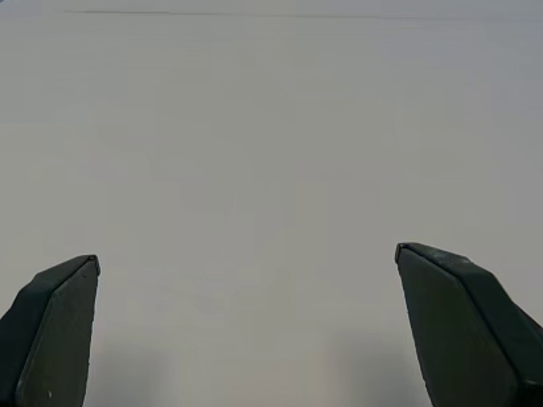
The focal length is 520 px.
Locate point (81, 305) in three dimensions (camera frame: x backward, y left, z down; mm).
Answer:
(-103, 39, 21)

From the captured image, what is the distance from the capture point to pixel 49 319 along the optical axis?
8.6 cm

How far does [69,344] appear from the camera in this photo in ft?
0.312

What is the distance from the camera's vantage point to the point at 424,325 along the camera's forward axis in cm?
11.0

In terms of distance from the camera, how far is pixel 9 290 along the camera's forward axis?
0.568 feet

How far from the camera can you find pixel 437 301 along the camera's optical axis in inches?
4.14

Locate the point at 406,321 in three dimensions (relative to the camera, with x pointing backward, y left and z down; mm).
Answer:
(-177, -45, 40)

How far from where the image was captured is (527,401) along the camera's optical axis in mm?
78

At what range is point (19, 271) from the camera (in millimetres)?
181

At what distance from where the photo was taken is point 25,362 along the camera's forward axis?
7.6cm

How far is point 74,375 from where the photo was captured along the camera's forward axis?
0.097 metres
